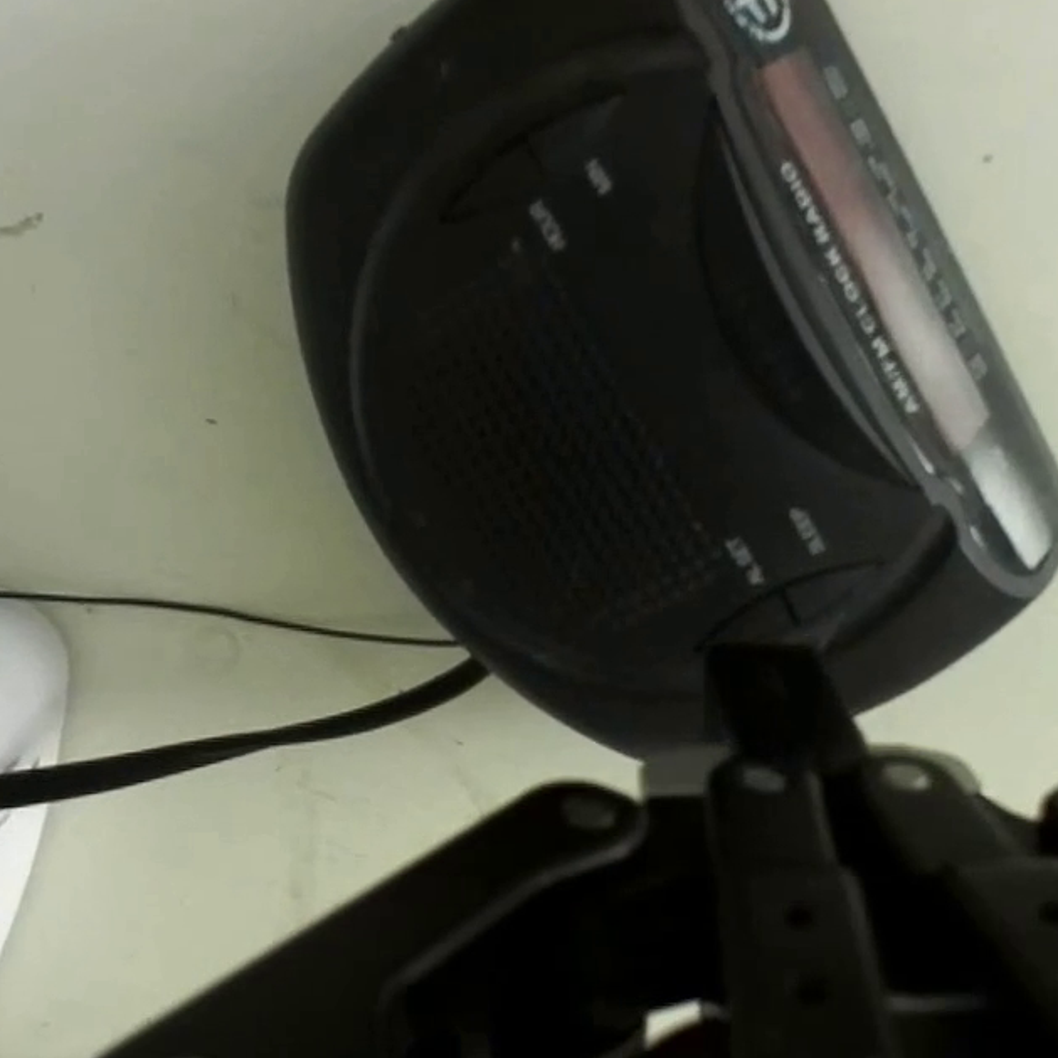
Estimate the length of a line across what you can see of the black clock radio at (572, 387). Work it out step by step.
True size ≈ 10.7 cm
Opposite edges: (356, 495), (929, 211)
Size in pixels = √((929 − 356)² + (495 − 211)²) = 640 px
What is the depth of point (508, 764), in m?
0.258
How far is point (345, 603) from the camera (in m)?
0.250
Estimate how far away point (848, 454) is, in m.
0.186
